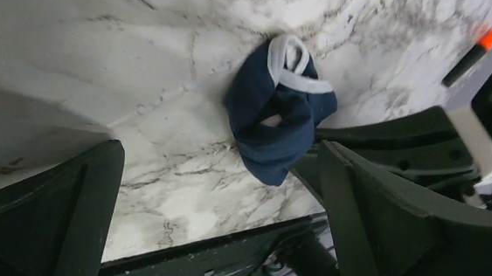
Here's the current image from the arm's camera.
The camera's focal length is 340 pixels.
Q: my fingertips and the navy cloth at (270, 148), less than 6.7 cm apart? Yes or no?
A: yes
